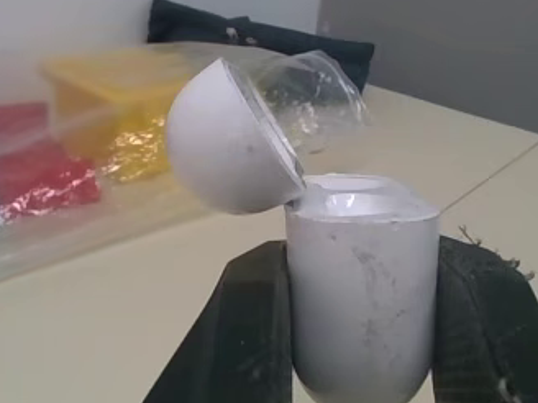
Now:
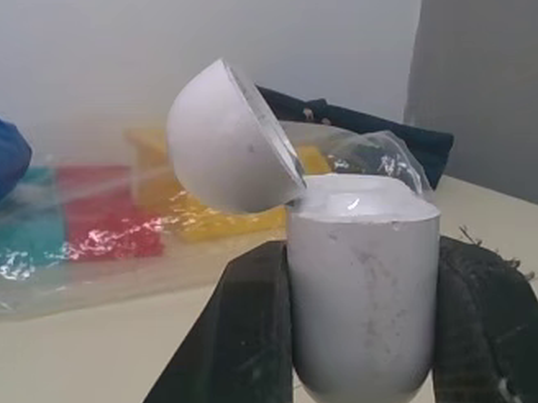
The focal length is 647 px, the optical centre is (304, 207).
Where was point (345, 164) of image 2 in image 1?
[283, 92]
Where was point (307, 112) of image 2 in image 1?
[230, 31]
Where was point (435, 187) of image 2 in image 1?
[358, 99]
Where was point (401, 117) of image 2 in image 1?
[315, 20]
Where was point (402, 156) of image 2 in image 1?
[336, 76]
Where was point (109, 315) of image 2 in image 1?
[59, 277]
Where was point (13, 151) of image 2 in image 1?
out of view
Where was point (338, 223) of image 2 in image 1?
moved
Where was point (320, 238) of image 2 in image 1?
moved
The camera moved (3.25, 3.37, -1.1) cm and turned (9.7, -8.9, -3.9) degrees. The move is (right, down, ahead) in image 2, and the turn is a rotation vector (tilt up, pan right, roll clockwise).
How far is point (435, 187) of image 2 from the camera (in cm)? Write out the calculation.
Match in image 1: (358, 99)
Lens distortion: small
With the camera's turn undone = (358, 99) rotated by (-9.7, 8.9, 3.9) degrees = (464, 216)
Disparity in x = 464 - 435 = 29 px
Pixels from centre = 464 - 304 = 160 px
Depth = (focal length × move right - pixels from centre × move ahead) / disparity = (647 × 3.25 - 160 × (-1.1)) / 29 = (2102.75 - (-176)) / 29 = 2278.75 / 29 = 78.6 cm
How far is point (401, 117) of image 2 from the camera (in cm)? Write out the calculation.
Match in image 1: (315, 20)
Lens distortion: small
With the camera's turn undone = (315, 20) rotated by (-9.7, 8.9, 3.9) degrees = (424, 137)
Disparity in x = 424 - 401 = 23 px
Pixels from centre = 424 - 304 = 120 px
Depth = (focal length × move right - pixels from centre × move ahead) / disparity = (647 × 3.25 - 120 × (-1.1)) / 23 = (2102.75 - (-132)) / 23 = 2234.75 / 23 = 97.2 cm
